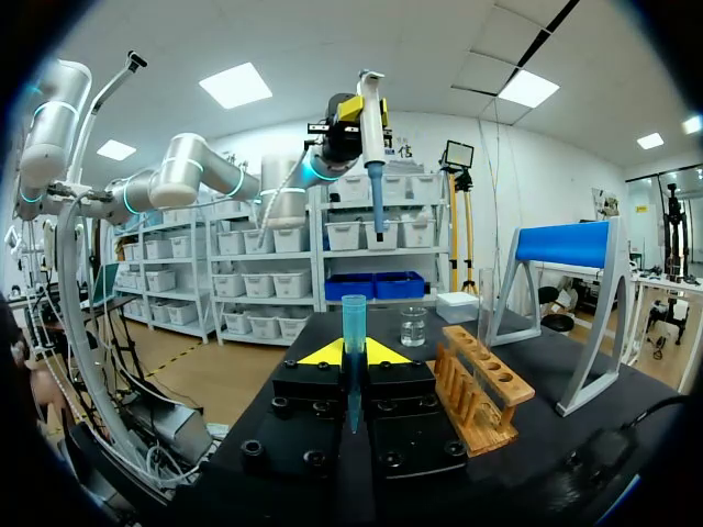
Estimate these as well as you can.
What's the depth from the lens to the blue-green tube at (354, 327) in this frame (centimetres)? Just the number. 10.3
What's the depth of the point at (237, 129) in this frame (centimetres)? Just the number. 246.1
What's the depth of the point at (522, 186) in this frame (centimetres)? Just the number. 236.6
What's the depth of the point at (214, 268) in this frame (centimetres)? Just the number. 246.5
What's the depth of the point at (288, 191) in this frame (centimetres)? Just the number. 45.8
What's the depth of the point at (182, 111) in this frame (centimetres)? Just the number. 170.7
